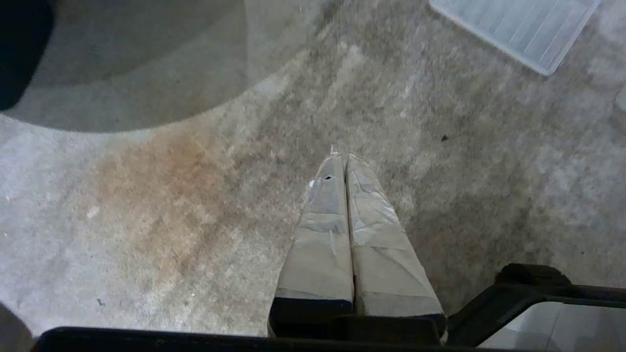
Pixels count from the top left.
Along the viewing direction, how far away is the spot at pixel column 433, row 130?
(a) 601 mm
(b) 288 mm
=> a
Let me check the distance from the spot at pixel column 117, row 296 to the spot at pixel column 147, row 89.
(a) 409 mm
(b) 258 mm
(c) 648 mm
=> a
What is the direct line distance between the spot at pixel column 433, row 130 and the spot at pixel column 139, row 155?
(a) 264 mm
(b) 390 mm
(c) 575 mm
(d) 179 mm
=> c
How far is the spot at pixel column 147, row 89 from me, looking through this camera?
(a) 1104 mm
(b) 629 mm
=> b
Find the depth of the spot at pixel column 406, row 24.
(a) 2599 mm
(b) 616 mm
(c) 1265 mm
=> b
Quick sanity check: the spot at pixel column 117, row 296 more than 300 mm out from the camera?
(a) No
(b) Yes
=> b
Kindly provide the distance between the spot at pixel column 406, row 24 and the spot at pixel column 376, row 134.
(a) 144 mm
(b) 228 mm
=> b
